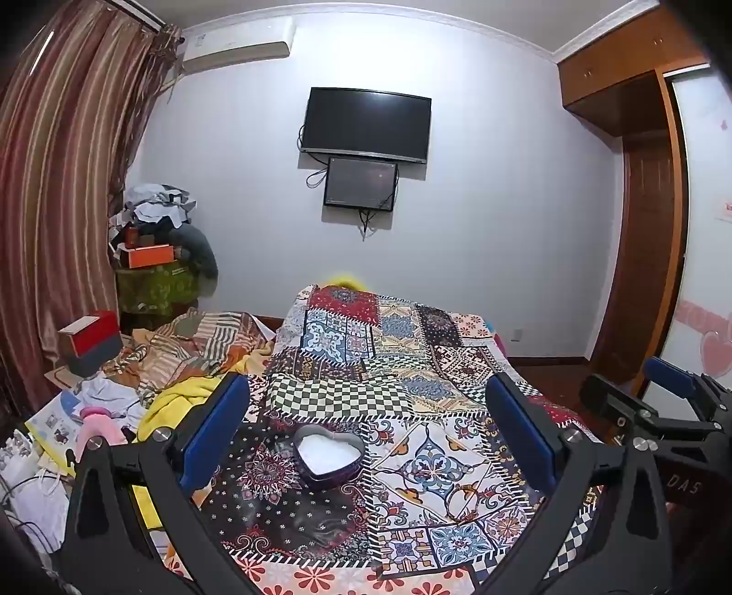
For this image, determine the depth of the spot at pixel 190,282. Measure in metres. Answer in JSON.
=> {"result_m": 1.549}
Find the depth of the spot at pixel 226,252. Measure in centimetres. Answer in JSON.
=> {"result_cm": 165.7}
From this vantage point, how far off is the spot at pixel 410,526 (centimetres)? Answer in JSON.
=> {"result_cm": 24.6}
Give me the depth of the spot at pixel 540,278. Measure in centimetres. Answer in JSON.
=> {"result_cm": 173.4}
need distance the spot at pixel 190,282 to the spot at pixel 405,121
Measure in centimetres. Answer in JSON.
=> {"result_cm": 165.4}
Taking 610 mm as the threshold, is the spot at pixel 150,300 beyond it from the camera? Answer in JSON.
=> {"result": true}
